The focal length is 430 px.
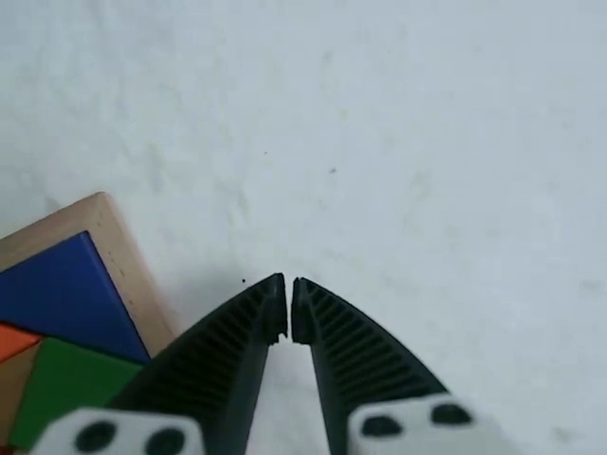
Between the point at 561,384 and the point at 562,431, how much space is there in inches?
0.64

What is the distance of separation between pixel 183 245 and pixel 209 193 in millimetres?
19

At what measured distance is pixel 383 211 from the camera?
0.150 m

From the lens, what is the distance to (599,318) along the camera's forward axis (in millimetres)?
151

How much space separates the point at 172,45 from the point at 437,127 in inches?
3.83

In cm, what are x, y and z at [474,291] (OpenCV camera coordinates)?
(6.1, 2.5, 15.0)

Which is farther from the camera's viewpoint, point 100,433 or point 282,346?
point 282,346

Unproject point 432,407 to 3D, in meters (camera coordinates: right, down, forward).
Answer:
(0.025, 0.034, 0.079)

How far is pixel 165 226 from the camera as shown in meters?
0.144

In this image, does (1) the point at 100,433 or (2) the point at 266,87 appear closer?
(1) the point at 100,433

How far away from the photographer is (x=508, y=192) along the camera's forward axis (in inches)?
5.98

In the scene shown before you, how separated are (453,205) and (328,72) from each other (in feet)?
0.210

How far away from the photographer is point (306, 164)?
0.492 feet

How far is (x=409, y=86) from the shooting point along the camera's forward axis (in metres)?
0.153

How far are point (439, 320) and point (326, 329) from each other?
62 millimetres

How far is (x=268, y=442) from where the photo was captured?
0.146m

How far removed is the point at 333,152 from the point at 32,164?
101 mm

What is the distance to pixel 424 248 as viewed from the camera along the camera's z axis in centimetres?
15.0

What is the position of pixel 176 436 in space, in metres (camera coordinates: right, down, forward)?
(-0.021, 0.037, 0.073)

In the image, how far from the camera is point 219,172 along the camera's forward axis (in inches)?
5.79
